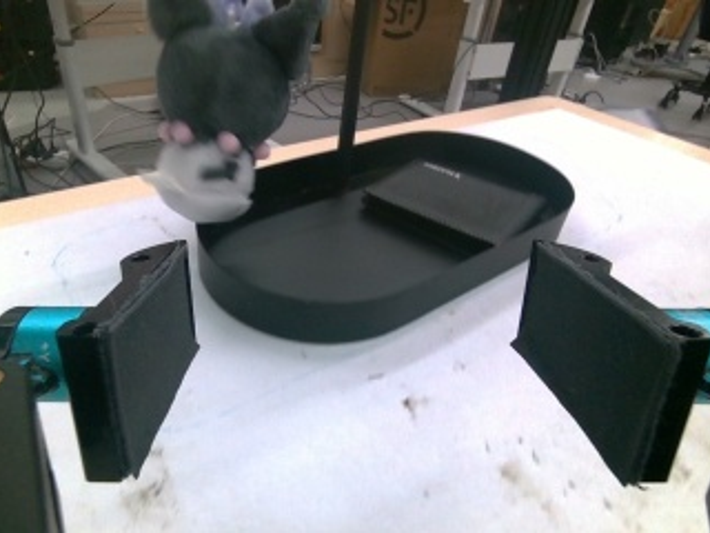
Operator: delta depth the spot at pixel (1, 89) vs the spot at pixel (577, 127) in cm?
Robot: around 155.3 centimeters
Operator: Is the spot at pixel (129, 101) nearer than 100 centimeters to the camera or not?
Robot: no
Operator: Could you tell me how far apart the spot at pixel (129, 101) and the spot at pixel (577, 127) really are in cm?
Robot: around 218.4 centimeters
Operator: From the camera's point of view, is the spot at pixel (61, 409) or the spot at pixel (668, 78) farther away?
Robot: the spot at pixel (668, 78)
Operator: So how far away from us is the spot at pixel (384, 161) in this picture in cm?
Robot: around 41.8 centimeters
Operator: What is the depth value of the spot at pixel (702, 238) in cm?
Robot: around 39.9 centimeters
Operator: How much distance lies between the spot at pixel (702, 238) and the spot at pixel (384, 161), point to point in cm?
Robot: around 25.7 centimeters
